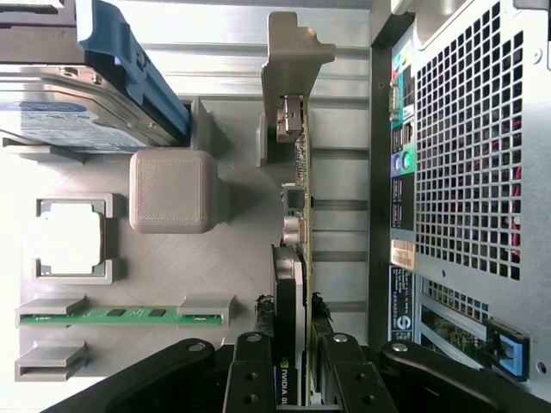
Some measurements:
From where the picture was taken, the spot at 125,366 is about ten inches away.
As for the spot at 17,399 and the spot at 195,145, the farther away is the spot at 17,399.
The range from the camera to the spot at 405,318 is ten inches.
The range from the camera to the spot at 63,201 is nine inches.
